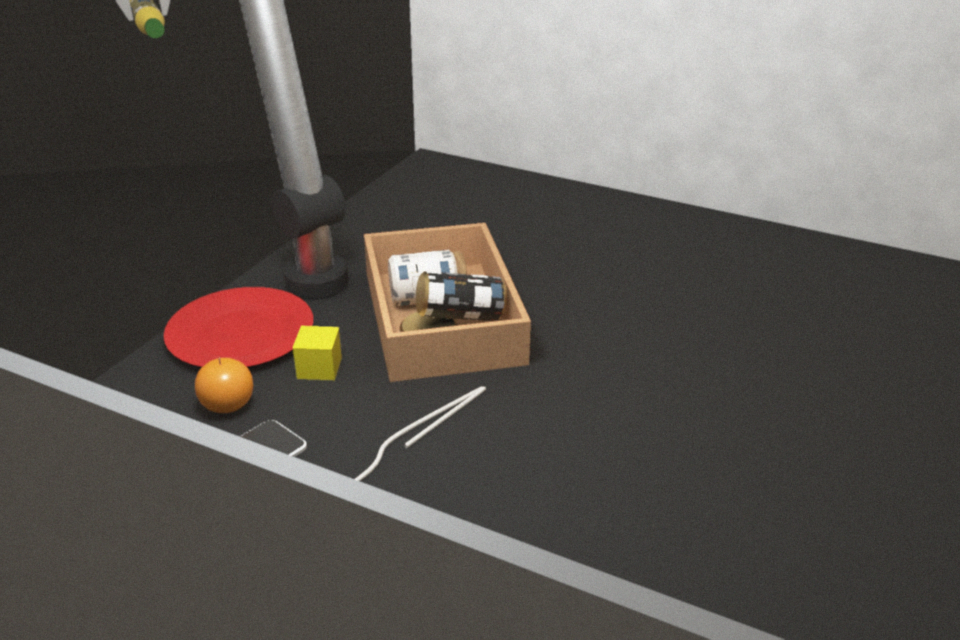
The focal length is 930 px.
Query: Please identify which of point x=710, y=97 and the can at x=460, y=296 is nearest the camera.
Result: The can at x=460, y=296
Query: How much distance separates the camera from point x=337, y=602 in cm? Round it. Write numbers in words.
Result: Seventy-three centimetres
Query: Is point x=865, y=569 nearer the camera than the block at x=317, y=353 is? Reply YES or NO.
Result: YES
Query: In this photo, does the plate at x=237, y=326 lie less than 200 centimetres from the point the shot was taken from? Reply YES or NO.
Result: YES
